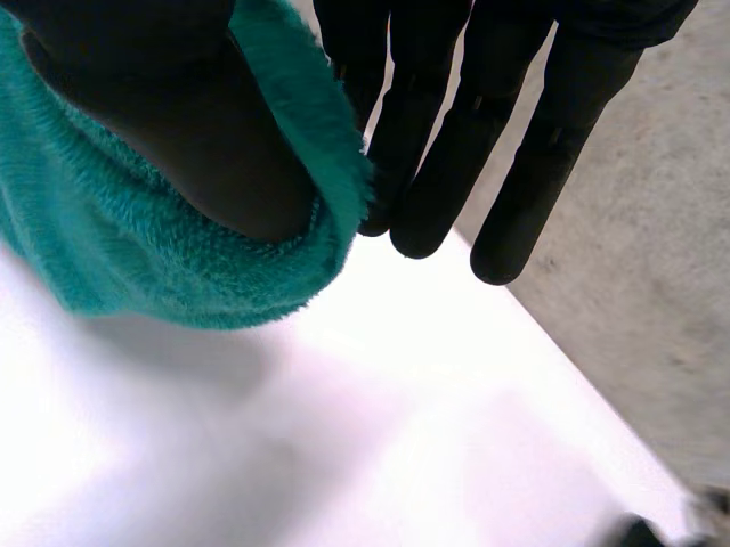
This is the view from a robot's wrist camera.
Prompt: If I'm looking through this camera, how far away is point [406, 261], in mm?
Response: 564 mm

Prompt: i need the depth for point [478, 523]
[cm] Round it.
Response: 35 cm

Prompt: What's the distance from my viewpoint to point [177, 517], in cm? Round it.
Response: 23 cm

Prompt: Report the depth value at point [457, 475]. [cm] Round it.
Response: 37 cm

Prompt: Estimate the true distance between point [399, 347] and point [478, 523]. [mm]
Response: 162 mm

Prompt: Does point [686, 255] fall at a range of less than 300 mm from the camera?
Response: Nope

